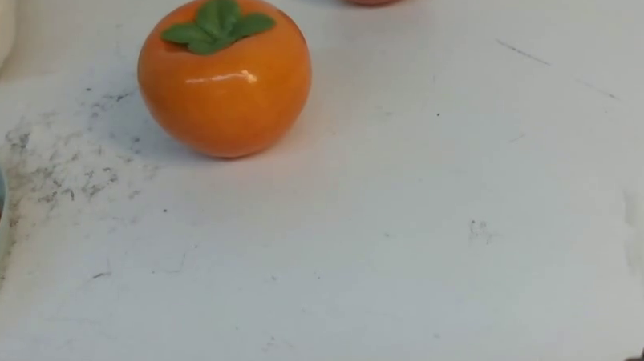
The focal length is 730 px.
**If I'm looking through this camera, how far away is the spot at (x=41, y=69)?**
Depth: 47.6 centimetres.

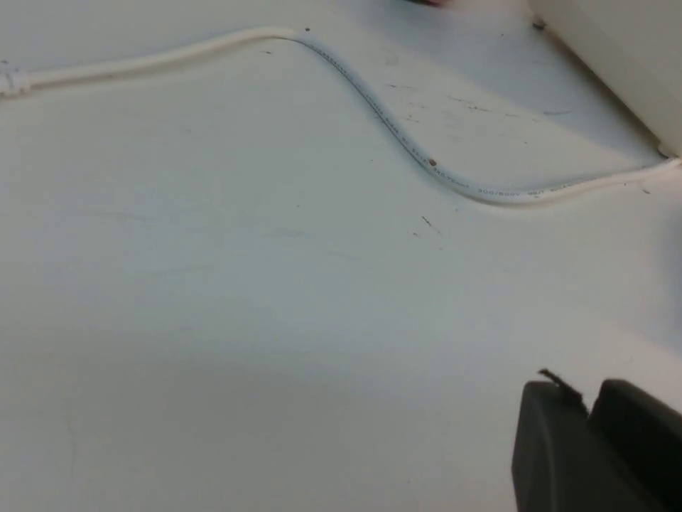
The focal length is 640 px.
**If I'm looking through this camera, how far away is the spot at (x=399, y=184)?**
Depth: 30.6 centimetres.

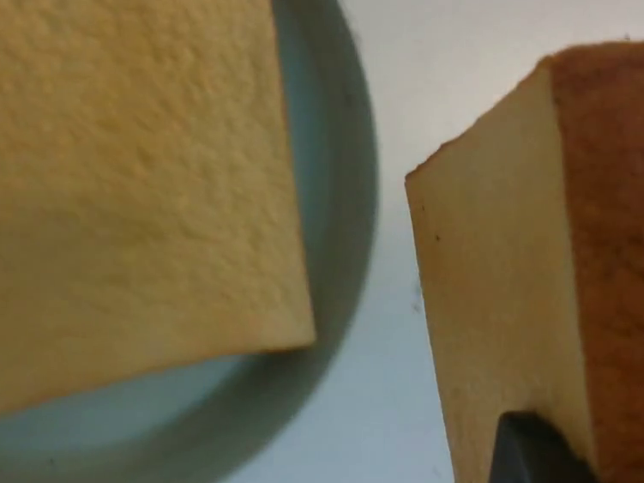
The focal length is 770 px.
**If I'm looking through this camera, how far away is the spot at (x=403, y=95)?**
Depth: 30.7 centimetres.

